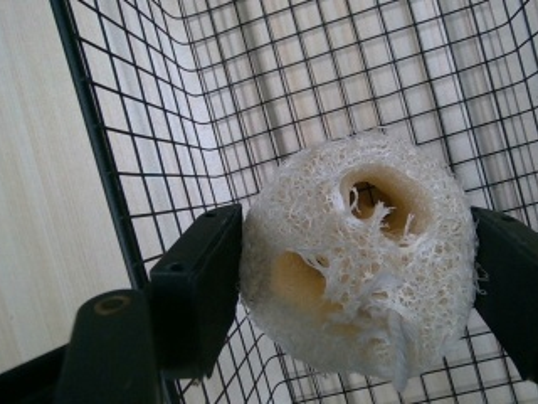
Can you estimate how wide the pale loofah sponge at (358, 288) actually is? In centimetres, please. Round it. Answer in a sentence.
For the pale loofah sponge at (358, 288), the width is 6 centimetres.
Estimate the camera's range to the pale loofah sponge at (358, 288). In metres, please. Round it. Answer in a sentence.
The distance from the camera to the pale loofah sponge at (358, 288) is 0.08 metres.
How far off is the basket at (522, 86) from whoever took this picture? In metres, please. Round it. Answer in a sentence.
From the viewpoint of this photo, the basket at (522, 86) is 0.16 metres away.
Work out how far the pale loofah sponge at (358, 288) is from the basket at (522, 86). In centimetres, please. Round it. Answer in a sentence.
The direct distance between the pale loofah sponge at (358, 288) and the basket at (522, 86) works out to 14 centimetres.
